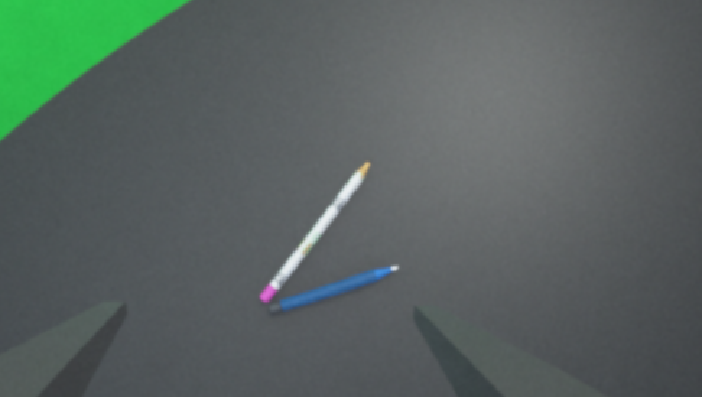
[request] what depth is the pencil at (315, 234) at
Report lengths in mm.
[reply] 341 mm
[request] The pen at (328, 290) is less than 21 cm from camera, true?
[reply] No
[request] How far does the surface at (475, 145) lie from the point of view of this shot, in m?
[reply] 0.351 m
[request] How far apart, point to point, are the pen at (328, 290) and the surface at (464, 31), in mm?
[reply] 249 mm
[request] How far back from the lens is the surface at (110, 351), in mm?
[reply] 343 mm
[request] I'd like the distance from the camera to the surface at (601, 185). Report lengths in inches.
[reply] 13.2 in
